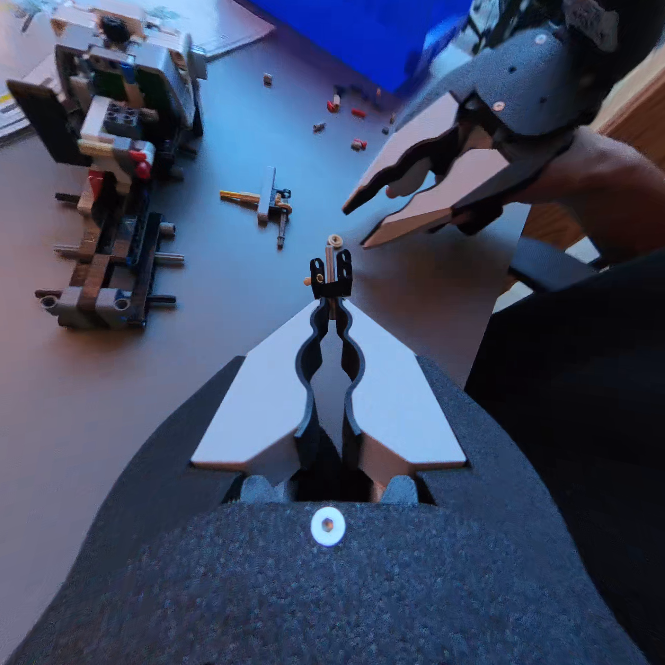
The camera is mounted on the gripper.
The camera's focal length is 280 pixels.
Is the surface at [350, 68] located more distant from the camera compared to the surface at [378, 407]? Yes
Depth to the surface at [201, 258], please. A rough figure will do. 20 cm
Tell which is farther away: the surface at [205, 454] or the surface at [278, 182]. The surface at [278, 182]
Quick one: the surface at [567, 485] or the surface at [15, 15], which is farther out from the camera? The surface at [15, 15]
